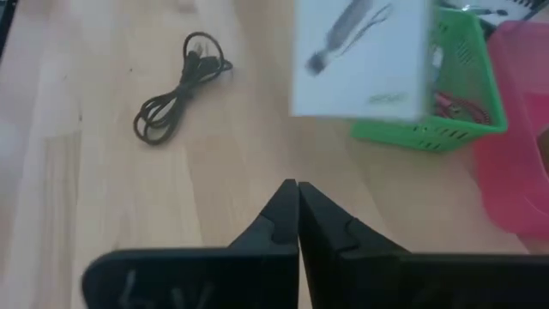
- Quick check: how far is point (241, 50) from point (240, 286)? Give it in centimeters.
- 32 centimeters
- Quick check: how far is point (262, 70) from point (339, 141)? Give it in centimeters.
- 12 centimeters
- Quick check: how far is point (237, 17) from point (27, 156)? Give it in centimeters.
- 28 centimeters
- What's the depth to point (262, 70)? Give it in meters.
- 0.31 meters
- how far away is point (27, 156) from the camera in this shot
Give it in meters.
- 0.25 meters
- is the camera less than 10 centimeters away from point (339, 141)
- No
